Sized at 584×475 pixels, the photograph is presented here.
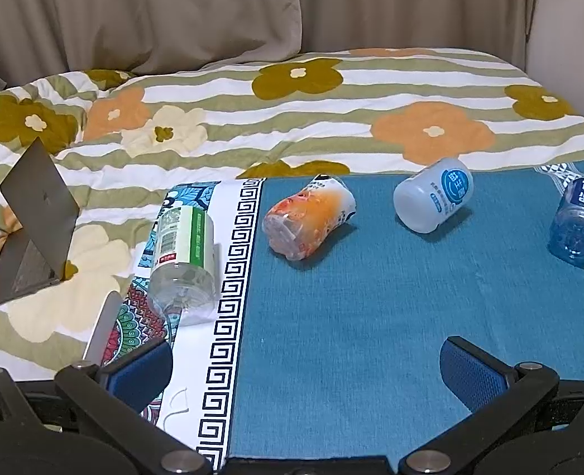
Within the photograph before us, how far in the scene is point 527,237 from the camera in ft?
1.36

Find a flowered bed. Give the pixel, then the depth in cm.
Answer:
(315, 110), 103.7 cm

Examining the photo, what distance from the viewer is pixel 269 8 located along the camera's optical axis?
1.25 metres

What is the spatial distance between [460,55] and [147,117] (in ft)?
3.48

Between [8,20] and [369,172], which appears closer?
[369,172]

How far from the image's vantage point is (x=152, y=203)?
2.792ft

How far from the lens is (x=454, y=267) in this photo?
1.312 feet

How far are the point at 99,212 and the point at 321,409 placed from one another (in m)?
0.74

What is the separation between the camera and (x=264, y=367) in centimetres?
34.6

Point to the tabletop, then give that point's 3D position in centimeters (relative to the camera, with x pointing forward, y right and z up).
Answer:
[371,306], at (38.0, 7.3, -6.4)

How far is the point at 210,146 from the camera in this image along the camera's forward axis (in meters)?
1.00

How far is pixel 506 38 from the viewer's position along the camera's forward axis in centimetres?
135.5

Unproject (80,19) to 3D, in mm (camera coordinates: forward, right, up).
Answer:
(1281, -808, 828)

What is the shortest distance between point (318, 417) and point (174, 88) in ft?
3.81

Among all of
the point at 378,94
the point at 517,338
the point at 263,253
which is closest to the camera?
the point at 517,338

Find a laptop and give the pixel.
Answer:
(36,222)

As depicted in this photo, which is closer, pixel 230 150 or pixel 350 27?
pixel 230 150

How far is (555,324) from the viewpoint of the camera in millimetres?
332

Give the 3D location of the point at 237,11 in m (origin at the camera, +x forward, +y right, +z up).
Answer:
(1.298, -0.195, 0.789)

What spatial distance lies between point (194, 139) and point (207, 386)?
81.3cm
